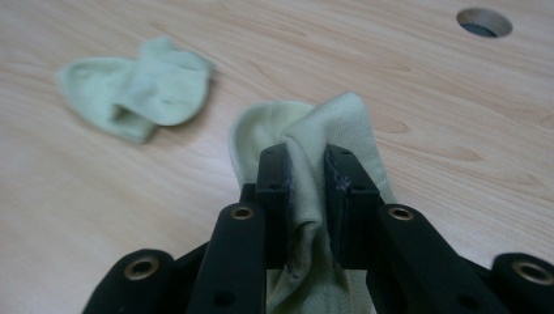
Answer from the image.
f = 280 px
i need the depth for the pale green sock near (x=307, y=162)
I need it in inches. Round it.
Roughly 4 in.
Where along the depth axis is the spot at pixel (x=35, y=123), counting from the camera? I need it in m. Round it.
Roughly 0.21 m.
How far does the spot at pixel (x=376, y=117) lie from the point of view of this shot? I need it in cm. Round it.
Roughly 21 cm.
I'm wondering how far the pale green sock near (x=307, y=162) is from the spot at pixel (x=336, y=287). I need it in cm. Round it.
Roughly 4 cm.
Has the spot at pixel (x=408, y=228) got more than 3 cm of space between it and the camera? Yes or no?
Yes.
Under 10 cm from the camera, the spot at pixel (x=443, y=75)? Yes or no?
No.
